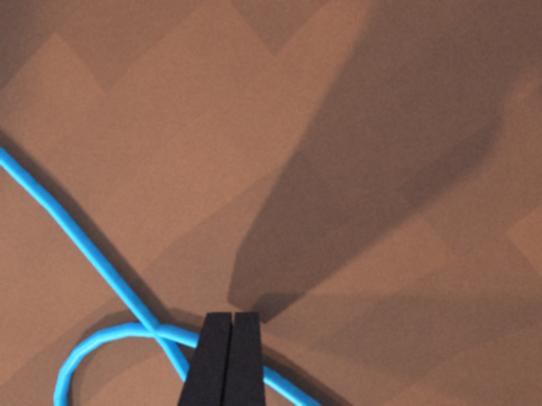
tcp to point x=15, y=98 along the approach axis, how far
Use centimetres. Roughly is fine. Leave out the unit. 5
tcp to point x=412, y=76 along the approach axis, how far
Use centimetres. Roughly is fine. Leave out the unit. 2
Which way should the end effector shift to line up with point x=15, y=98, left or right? left
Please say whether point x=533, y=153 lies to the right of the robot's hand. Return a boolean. true
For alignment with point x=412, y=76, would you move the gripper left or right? right
